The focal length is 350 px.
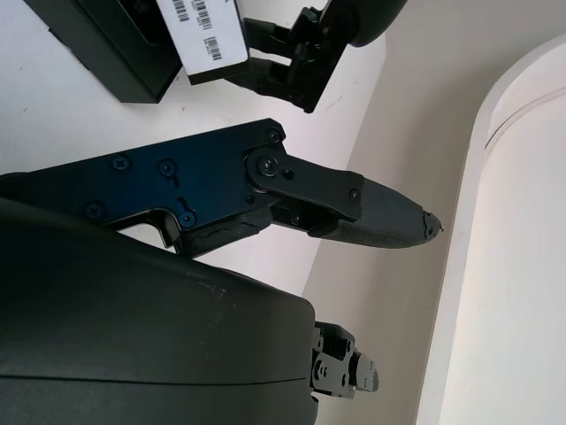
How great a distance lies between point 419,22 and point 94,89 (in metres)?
1.054

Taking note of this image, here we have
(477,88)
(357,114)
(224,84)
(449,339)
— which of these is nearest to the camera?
(224,84)

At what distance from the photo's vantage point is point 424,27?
1.011m

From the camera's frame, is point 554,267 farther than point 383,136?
No

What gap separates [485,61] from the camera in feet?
3.149

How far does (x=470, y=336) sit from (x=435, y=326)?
6.67 inches

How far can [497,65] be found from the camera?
947 millimetres

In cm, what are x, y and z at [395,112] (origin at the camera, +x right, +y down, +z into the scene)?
(29.1, -27.8, 95.7)

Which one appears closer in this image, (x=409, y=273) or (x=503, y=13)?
(x=409, y=273)

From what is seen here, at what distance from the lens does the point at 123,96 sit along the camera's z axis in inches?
9.34

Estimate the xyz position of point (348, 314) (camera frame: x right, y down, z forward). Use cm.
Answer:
(13.0, 22.7, 78.2)

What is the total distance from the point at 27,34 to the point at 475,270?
880 millimetres

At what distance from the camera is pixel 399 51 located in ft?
3.288

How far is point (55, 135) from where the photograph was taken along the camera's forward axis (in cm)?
21.6

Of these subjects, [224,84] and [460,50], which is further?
[460,50]

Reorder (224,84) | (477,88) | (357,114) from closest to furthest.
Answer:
1. (224,84)
2. (357,114)
3. (477,88)

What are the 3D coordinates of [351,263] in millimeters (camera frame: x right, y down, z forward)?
(143, 116, 814)

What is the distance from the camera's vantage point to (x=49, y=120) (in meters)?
0.211

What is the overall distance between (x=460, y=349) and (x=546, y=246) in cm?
30.7

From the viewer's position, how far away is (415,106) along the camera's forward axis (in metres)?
0.964

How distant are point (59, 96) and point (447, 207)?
820mm

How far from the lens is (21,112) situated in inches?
7.75

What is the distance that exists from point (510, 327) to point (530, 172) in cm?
39.9
